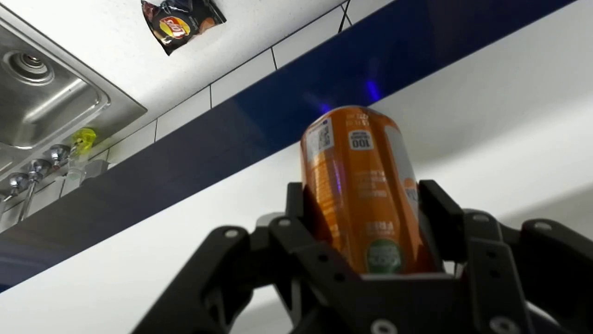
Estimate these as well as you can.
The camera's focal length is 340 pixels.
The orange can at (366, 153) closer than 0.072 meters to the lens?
No.
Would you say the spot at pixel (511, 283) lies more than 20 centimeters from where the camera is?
No.
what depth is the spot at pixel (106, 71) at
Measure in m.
Roughly 0.859 meters.
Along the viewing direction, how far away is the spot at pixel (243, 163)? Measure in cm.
That's 21.7 centimeters.
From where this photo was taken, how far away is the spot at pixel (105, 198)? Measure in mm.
Looks like 277 millimeters.
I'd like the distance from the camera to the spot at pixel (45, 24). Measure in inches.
Roughly 29.5 inches.
